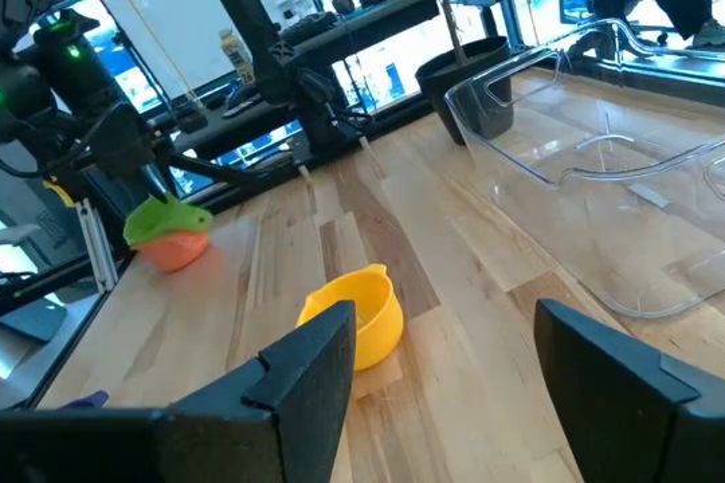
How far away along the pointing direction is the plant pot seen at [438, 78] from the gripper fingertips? 44.2 cm
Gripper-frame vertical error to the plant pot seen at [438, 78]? up by 5.8 cm
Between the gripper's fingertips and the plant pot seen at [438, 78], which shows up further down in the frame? the gripper's fingertips
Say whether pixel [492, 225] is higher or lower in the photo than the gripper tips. higher
